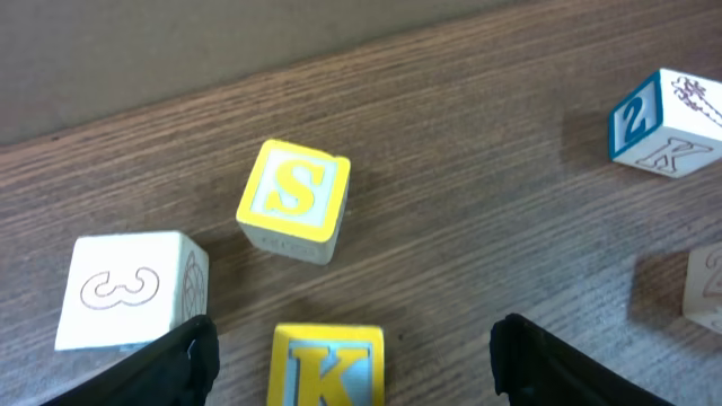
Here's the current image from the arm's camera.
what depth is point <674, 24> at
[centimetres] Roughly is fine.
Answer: 21 centimeters.
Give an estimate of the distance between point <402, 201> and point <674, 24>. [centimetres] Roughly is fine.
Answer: 20 centimeters.
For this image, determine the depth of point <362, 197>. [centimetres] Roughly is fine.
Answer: 15 centimeters.
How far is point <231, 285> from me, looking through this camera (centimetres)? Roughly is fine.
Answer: 13 centimeters.
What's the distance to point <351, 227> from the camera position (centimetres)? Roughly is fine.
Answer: 15 centimeters.
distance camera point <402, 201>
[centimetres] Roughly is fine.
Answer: 15 centimeters.
